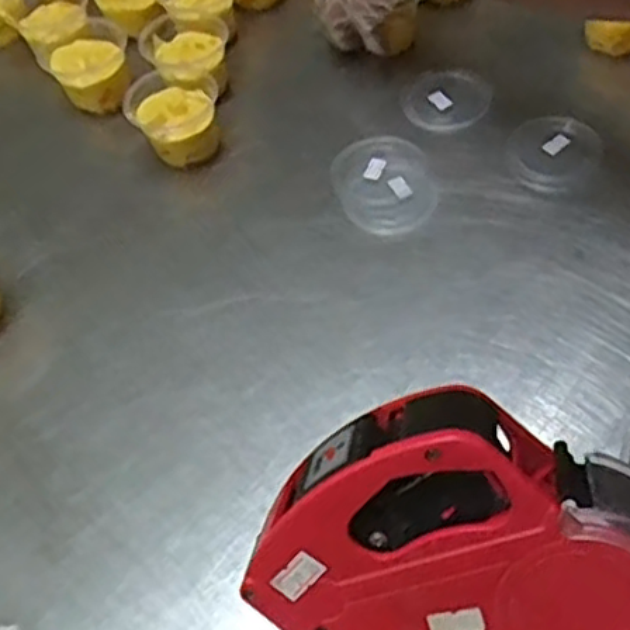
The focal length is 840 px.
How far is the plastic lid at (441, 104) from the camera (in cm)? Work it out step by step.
Opposite edges: (401, 100), (492, 100)
True size ≈ 7.5 cm
Size in pixels = 492 - 401 = 91 px
Depth = focal length × true size / size in pixels = 840 × 7.5 / 91 = 69.2 cm
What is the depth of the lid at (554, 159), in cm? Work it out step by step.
Opposite edges: (506, 154), (602, 154)
True size ≈ 7.4 cm
Size in pixels = 602 - 506 = 96 px
Depth = focal length × true size / size in pixels = 840 × 7.4 / 96 = 64.8 cm
